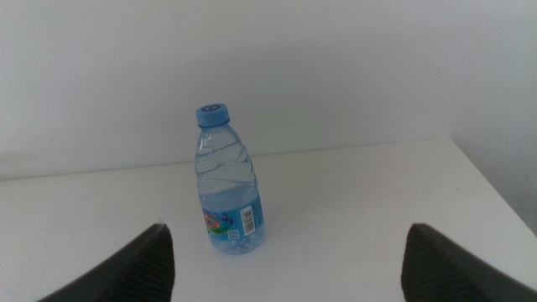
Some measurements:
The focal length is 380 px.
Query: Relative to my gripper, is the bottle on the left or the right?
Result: left
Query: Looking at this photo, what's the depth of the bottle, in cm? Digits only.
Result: 38.7
